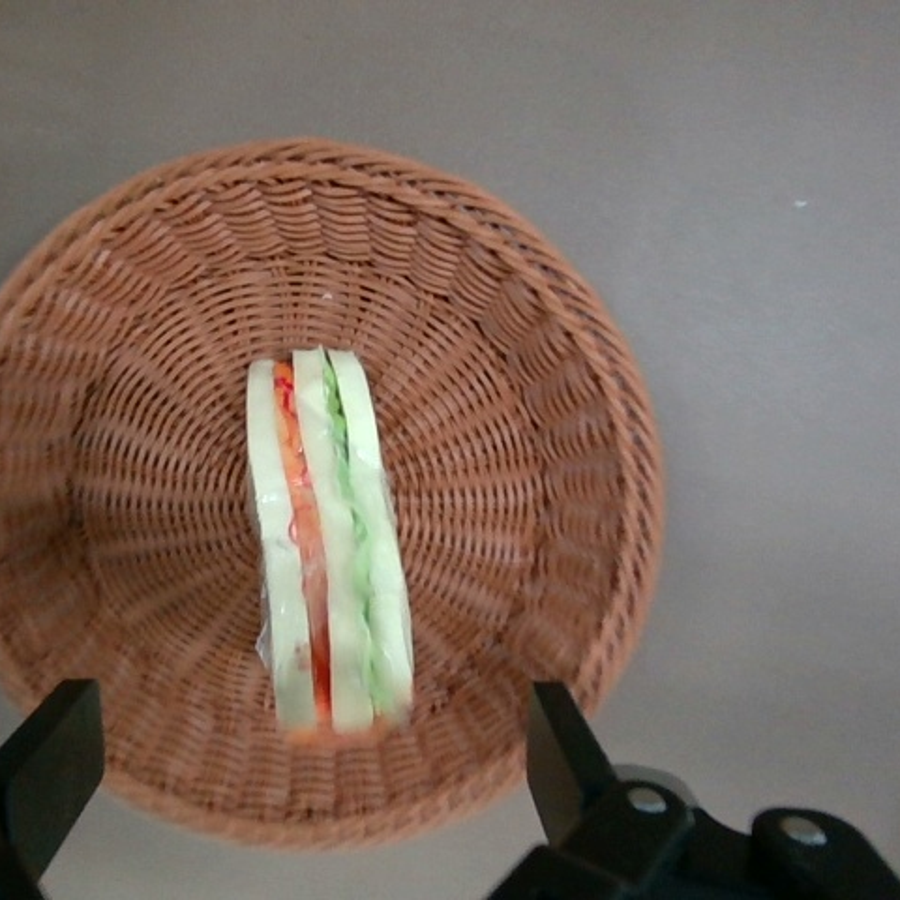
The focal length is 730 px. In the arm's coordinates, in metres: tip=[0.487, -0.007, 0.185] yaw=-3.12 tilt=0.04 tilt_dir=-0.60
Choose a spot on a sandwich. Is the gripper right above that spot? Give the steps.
Sandwich: pixel (329, 544)
Spot straight below the gripper: (344, 582)
Error right in the picture ≈ -0.006 m
Error up in the picture ≈ 0.010 m
Picture right, in the arm's axes = (cos(yaw), sin(yaw)) = (cos(-3.12), sin(-3.12)) = (-1.000, -0.022)
Picture up, in the arm's axes = (-sin(yaw), cos(yaw)) = (0.022, -1.000)
Move = error right × picture right + error up × picture up = -0.006 × (-1.000, -0.022) + 0.010 × (0.022, -1.000) = (0.006, -0.010) m
Goal = tip + move = (0.487, -0.007) + (0.006, -0.010) = (0.493, -0.017) m
Length of the move = √(0.006² + (-0.010)²) = 0.012 m
Lined up (within 0.02 m)? 0.012 < 0.02, so yes
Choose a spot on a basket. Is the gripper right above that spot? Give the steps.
Basket: pixel (520, 375)
Spot straight below the gripper: (344, 582)
Error right in the picture ≈ 0.071 m
Error up in the picture ≈ 0.065 m
Picture right, in the arm's axes = (cos(yaw), sin(yaw)) = (cos(-3.12), sin(-3.12)) = (-1.000, -0.022)
Picture up, in the arm's axes = (-sin(yaw), cos(yaw)) = (0.022, -1.000)
Move = error right × picture right + error up × picture up = 0.071 × (-1.000, -0.022) + 0.065 × (0.022, -1.000) = (-0.070, -0.067) m
Goal = tip + move = (0.487, -0.007) + (-0.070, -0.067) = (0.417, -0.074) m
Length of the move = √((-0.070)² + (-0.067)²) = 0.097 m
Lined up (within 0.02 m)? 0.097 ≥ 0.02, so no
